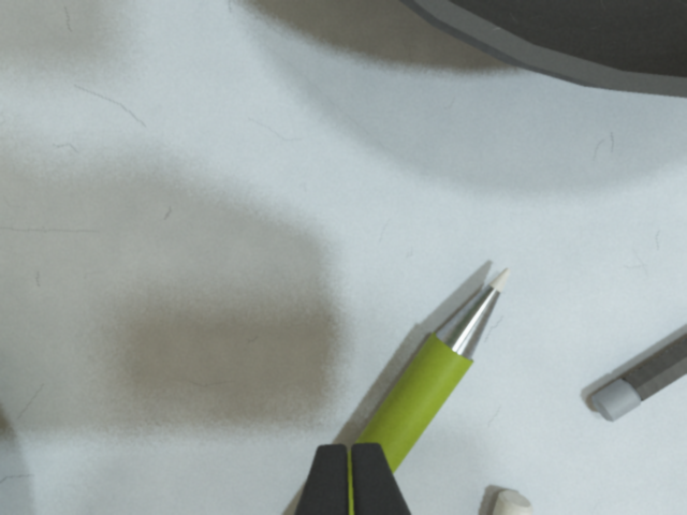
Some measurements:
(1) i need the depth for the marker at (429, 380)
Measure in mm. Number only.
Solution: 137
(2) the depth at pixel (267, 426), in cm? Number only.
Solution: 15.2
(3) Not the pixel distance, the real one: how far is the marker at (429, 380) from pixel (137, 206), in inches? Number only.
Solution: 3.6
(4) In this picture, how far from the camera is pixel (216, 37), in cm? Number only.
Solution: 13.8
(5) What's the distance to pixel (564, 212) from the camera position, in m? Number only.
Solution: 0.145
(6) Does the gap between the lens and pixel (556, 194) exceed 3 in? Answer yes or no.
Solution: Yes
